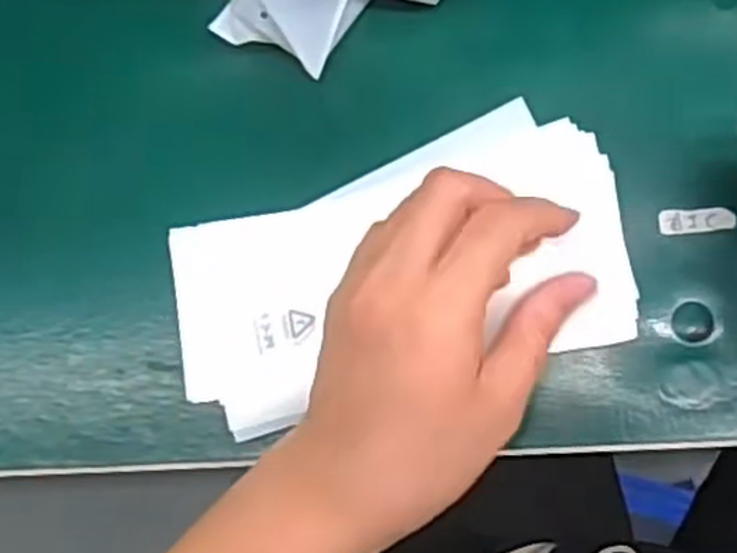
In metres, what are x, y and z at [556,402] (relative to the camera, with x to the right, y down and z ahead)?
(0.073, 0.048, 0.357)

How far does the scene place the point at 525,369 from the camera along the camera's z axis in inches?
12.34

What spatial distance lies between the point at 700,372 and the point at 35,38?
0.621 metres

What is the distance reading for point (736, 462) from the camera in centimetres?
54.4

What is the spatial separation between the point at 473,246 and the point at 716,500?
32.3 centimetres

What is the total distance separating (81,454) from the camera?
1.299ft

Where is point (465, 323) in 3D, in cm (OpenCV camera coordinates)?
(3.2, 1.5, 29.9)

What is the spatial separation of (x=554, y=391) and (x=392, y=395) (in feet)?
0.289

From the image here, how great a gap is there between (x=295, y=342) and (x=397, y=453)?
0.092 metres

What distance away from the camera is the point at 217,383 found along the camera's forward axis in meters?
0.379

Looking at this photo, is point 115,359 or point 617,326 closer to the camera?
point 617,326

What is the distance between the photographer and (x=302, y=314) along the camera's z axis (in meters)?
0.379

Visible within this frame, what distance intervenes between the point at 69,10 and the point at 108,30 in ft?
0.107

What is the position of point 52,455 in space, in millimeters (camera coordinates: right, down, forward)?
(-128, 72, 396)

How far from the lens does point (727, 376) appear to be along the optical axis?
0.345m

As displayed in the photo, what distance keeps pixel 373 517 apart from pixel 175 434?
118 millimetres

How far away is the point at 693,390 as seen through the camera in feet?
1.139

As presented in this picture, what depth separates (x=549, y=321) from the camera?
1.044 feet

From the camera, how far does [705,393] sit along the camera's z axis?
13.61 inches
